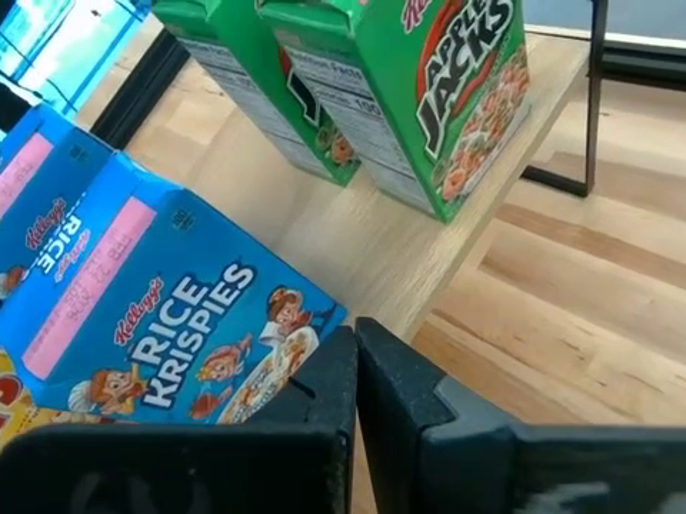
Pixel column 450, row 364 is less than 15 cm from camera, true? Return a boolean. false
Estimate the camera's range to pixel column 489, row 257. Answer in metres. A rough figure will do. 0.36 m
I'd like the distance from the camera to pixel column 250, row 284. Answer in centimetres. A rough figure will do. 16 cm
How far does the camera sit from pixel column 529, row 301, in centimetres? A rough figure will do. 34 cm
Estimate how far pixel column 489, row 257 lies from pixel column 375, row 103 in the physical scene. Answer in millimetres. 240 mm
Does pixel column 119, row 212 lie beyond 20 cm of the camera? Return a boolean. false
